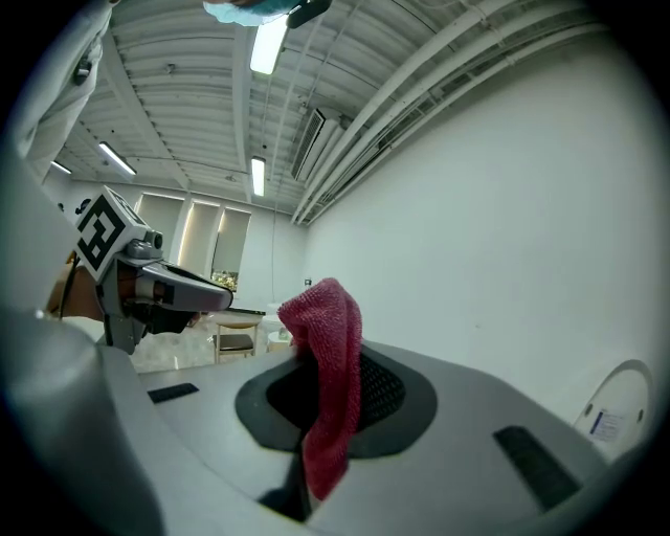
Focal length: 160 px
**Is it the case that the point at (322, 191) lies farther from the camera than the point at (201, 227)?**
no

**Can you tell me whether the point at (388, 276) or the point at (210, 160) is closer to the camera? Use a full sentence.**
Of the point at (388, 276) and the point at (210, 160), the shallower in depth is the point at (388, 276).

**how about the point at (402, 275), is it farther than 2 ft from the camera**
yes

